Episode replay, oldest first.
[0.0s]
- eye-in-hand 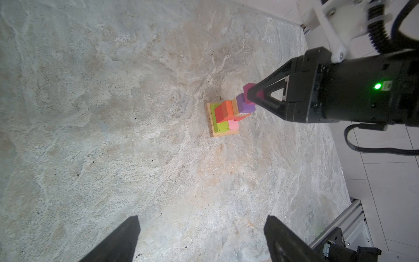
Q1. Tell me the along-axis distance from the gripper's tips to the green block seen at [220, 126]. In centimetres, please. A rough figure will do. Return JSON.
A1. {"value_cm": 24}

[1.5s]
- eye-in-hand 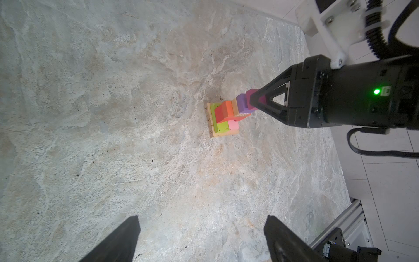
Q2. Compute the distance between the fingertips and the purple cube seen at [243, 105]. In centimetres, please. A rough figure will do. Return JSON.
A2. {"value_cm": 22}

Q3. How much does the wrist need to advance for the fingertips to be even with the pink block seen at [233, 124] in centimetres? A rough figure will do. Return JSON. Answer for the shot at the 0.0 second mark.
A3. {"value_cm": 25}

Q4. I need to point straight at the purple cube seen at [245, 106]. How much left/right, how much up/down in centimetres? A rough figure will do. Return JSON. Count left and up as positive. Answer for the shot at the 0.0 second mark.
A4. {"left_cm": -8, "up_cm": 2}

